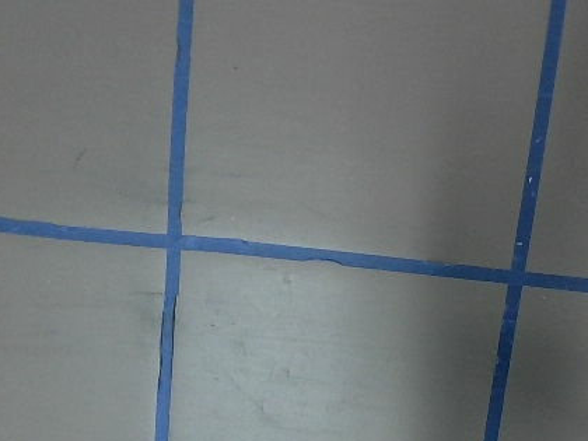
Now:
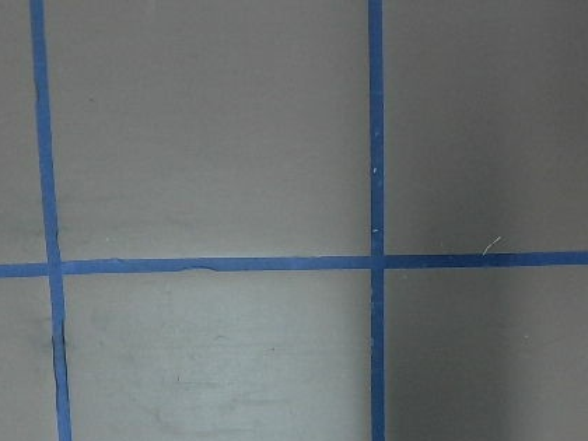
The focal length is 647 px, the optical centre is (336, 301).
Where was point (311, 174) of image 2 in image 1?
[460, 175]
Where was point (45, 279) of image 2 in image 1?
[162, 251]
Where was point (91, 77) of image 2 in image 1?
[238, 42]
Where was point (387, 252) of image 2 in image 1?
[529, 269]
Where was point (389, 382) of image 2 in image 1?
[509, 405]
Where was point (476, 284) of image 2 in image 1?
out of view
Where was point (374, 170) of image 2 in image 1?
[529, 179]
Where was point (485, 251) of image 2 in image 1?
out of view
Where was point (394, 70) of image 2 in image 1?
[568, 73]
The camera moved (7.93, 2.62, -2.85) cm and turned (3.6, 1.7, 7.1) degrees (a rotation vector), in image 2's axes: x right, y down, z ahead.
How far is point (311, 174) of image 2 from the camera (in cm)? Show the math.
Same point in image 1: (460, 175)
Lens distortion: small
With the camera's turn undone = (460, 175) rotated by (-3.6, -1.7, -7.1) degrees = (425, 204)
Shift in x = 425 - 311 = 114 px
Pixels from centre = 425 - 336 = 89 px
Depth = (focal length · move right - pixels from centre · move ahead) / shift = (647 · 7.93 - 89 · (-2.85)) / 114 = (5130.71 - (-253.65)) / 114 = 5384.36 / 114 = 47.2 cm
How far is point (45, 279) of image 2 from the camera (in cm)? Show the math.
Same point in image 1: (162, 251)
Lens distortion: small
With the camera's turn undone = (162, 251) rotated by (-3.6, -1.7, -7.1) degrees = (139, 315)
Shift in x = 139 - 45 = 94 px
Pixels from centre = 139 - 336 = -197 px
Depth = (focal length · move right - pixels from centre · move ahead) / shift = (647 · 7.93 - (-197) · (-2.85)) / 94 = (5130.71 - 561.45) / 94 = 4569.26 / 94 = 48.6 cm
